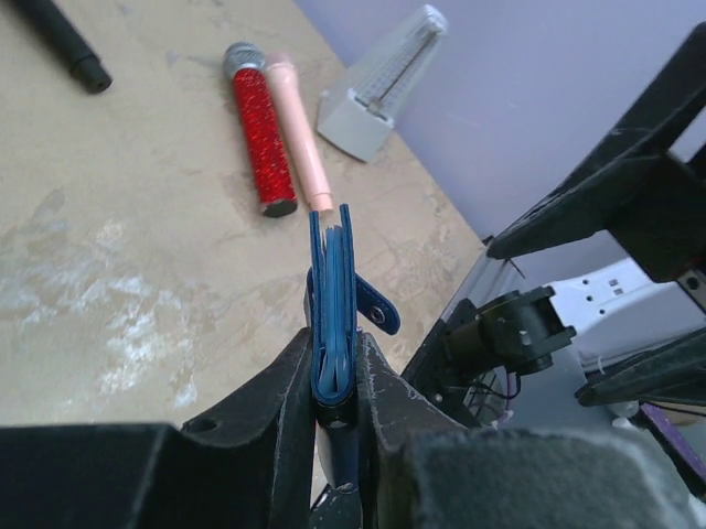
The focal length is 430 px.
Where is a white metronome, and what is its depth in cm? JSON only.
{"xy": [359, 109], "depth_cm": 56.9}
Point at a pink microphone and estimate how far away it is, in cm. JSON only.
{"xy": [280, 71], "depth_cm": 54.0}
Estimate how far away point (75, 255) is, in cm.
33.4
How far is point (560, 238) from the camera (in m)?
0.21
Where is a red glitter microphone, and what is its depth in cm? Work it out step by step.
Pixel: (244, 61)
Endpoints: (245, 132), (277, 125)
Apparent size = sqrt((277 - 245)**2 + (132 - 125)**2) = 33 px
Real size ~ 3.7 cm
Distance from the camera = focal length * real size / apparent size = 430 * 3.7 / 33 = 48.2 cm
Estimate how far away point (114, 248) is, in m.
0.35
